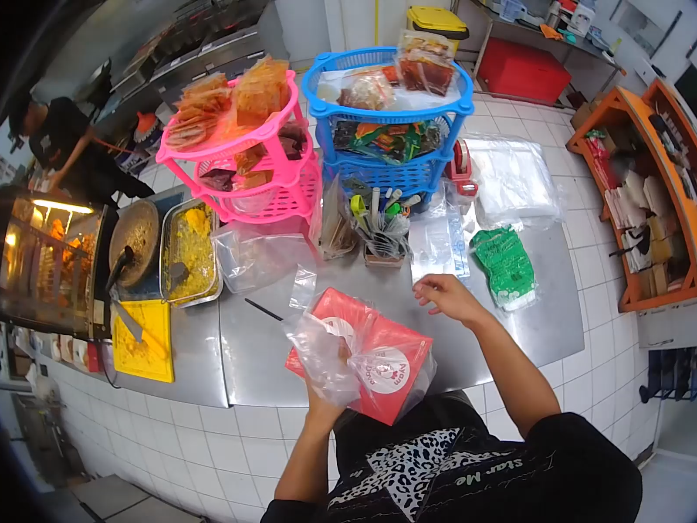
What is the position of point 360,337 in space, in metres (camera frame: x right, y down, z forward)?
(0.020, 0.131, 0.453)

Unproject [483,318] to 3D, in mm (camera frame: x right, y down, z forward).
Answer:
(215, 94, 386)

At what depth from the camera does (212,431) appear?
141.1 centimetres

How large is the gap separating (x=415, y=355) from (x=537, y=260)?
45.3 centimetres

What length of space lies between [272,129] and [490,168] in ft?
1.97

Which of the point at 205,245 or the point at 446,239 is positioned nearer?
the point at 446,239

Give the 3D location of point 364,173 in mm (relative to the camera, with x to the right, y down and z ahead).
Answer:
(36, -223, 652)

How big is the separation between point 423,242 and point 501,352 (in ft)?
1.07

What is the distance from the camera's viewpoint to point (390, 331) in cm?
46.1

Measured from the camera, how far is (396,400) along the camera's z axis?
412 millimetres

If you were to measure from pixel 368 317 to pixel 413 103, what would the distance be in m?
0.39

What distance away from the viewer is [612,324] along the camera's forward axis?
1.17 metres

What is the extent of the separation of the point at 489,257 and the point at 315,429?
0.54 meters

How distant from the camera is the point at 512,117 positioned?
1.70 metres

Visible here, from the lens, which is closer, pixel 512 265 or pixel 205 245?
pixel 512 265

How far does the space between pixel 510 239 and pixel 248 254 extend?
2.238 ft

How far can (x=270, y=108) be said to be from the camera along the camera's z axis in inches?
14.46

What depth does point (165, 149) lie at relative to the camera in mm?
374

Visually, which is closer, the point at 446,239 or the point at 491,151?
the point at 446,239

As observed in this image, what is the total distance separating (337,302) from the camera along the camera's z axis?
0.49 meters

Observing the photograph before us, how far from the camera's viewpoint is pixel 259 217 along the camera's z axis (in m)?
0.67
